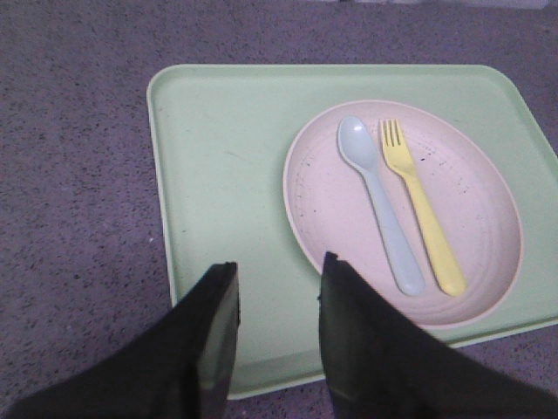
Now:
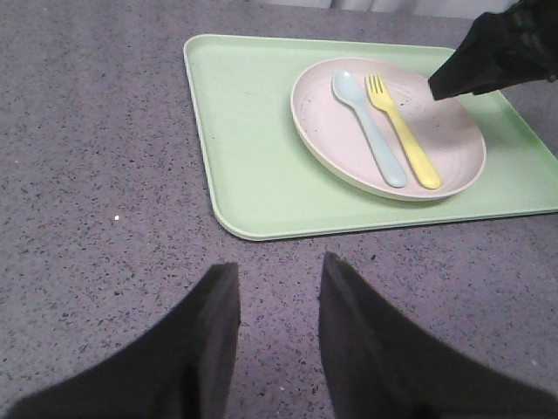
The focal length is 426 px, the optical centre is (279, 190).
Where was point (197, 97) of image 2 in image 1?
[164, 166]
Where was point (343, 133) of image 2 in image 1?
[349, 211]
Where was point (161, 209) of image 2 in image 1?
hidden
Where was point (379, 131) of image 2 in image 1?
[393, 206]
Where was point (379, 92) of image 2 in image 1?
[396, 145]
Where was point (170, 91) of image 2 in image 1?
[129, 156]
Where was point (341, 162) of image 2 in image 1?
hidden
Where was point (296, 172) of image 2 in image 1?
[286, 279]
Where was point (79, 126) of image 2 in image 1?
[5, 227]
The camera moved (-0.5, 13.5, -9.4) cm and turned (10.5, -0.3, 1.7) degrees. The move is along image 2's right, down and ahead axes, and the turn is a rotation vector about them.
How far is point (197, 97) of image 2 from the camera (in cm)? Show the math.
In image 1: (164, 166)
Lens distortion: small
With the camera's turn undone = (164, 166) rotated by (-10.5, 0.3, -1.7) degrees = (166, 248)
Disparity in y = 248 - 97 = 151 px
Pixels from centre = 248 - 190 = 58 px
Depth = (focal length · move down - pixels from centre · move ahead) / disparity = (426 · 13.5 - 58 · (-9.4)) / 151 = (5751 - (-545.2)) / 151 = 6296.2 / 151 = 41.7 cm
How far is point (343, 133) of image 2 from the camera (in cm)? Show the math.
In image 1: (349, 211)
Lens distortion: small
With the camera's turn undone = (349, 211) rotated by (-10.5, 0.3, -1.7) degrees = (355, 289)
Disparity in y = 289 - 133 = 156 px
Pixels from centre = 289 - 190 = 99 px
Depth = (focal length · move down - pixels from centre · move ahead) / disparity = (426 · 13.5 - 99 · (-9.4)) / 156 = (5751 - (-930.6)) / 156 = 6681.6 / 156 = 42.8 cm
